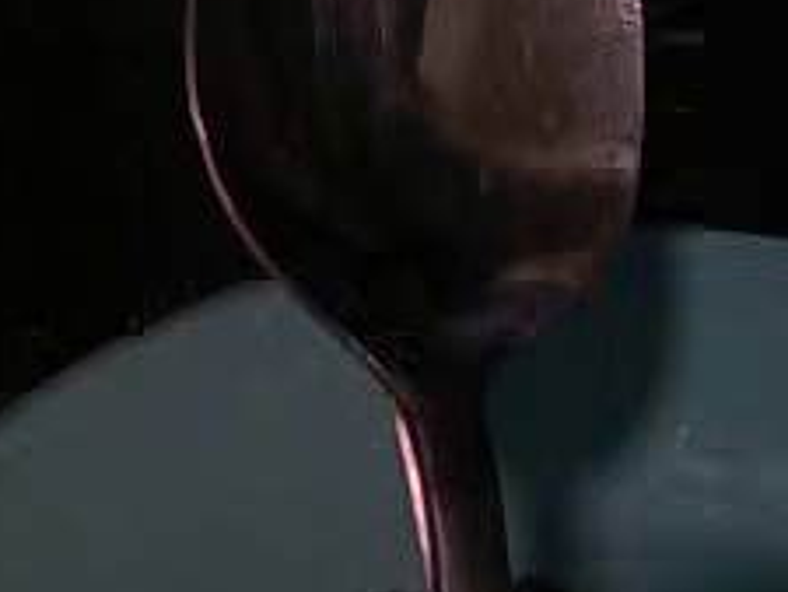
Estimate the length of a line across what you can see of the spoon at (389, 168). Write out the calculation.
True span ≈ 3.4 cm
Opposite edges: (211, 168), (635, 168)
Span in pixels = 635 - 211 = 424 px
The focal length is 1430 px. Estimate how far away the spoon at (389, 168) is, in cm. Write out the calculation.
Depth = focal length × true span / span in pixels = 1430 × 3.4 / 424 = 11.5 cm
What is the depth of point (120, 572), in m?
0.155
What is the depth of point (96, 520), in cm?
15.6
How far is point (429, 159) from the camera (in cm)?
11.0
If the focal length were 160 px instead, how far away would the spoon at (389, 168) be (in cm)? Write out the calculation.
Depth = focal length × true span / span in pixels = 160 × 3.4 / 424 = 1.3 cm
